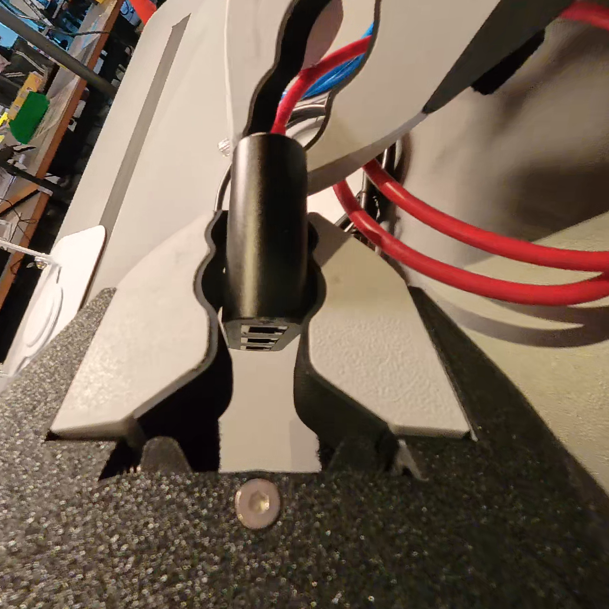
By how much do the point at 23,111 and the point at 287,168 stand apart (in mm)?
2295

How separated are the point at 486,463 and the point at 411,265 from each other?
7.3 centimetres

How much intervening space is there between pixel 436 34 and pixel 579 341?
10.3 centimetres

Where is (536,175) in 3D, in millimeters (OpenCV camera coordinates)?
(88, -51, 150)

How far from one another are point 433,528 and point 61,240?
1.821ft

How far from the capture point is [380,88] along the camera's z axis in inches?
4.02

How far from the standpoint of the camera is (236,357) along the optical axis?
8.56 inches

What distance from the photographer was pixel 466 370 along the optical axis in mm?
79

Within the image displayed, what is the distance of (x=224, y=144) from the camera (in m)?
0.274

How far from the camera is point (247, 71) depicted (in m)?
0.107

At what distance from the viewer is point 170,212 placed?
31.6 centimetres

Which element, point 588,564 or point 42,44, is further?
point 42,44

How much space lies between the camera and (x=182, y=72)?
40.6 cm

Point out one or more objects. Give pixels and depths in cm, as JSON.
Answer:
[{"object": "black switch", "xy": [267, 227], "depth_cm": 9.2}, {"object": "grey table", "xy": [587, 407], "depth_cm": 12.7}]

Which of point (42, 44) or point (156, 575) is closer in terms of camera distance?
point (156, 575)

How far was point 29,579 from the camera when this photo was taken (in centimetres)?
4.5

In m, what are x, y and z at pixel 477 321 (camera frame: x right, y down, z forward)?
(0.062, 0.004, 0.150)
